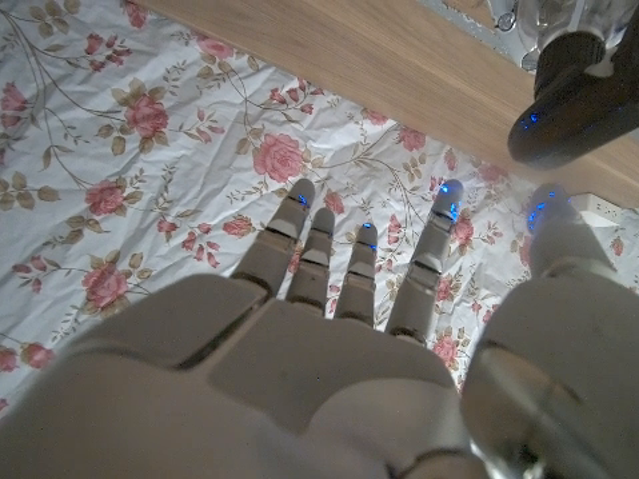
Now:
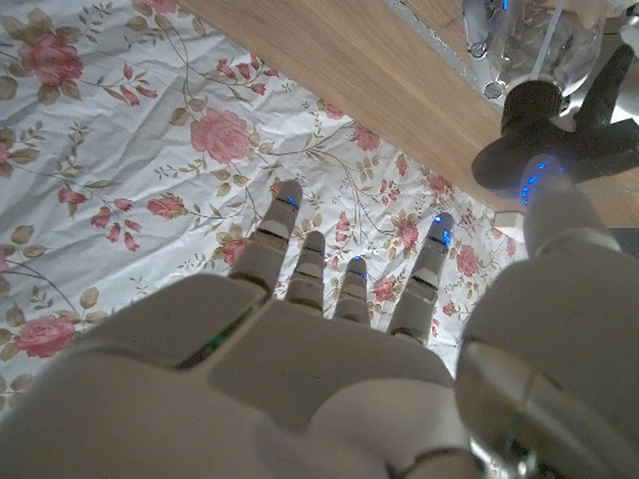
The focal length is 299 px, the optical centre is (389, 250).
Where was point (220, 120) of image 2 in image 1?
[276, 144]
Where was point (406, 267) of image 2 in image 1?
[462, 264]
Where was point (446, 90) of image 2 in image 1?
[487, 72]
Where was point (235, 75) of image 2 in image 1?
[286, 100]
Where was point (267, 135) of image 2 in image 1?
[317, 150]
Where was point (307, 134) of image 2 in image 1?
[354, 143]
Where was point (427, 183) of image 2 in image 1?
[479, 175]
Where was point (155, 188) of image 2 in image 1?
[228, 212]
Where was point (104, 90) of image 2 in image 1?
[185, 133]
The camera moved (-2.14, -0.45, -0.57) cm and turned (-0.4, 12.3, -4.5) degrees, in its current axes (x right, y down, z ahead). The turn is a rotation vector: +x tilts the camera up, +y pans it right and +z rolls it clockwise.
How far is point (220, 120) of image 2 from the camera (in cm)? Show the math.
In image 1: (276, 144)
Lens distortion: small, but non-square pixels can throw off triangulation
Depth by eye ≈ 46.6 cm
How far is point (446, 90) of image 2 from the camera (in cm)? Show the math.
In image 1: (487, 72)
Lens distortion: small, but non-square pixels can throw off triangulation
Depth by eye ≈ 44.9 cm
